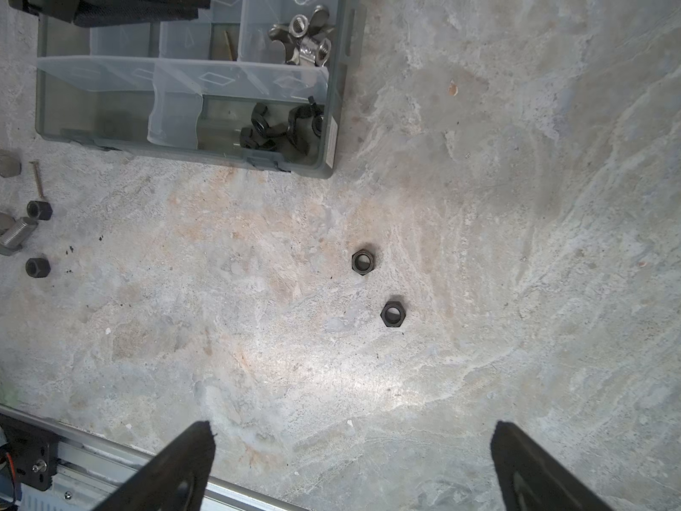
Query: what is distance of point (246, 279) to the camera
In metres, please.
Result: Roughly 0.304 metres.
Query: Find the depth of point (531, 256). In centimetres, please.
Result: 23.7 centimetres from the camera.
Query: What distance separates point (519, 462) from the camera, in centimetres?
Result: That's 7.1 centimetres.
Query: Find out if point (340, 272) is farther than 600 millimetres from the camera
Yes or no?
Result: no
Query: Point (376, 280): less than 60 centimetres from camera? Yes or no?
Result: yes
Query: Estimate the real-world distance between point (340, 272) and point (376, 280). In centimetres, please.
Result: Roughly 3.6 centimetres in a straight line.
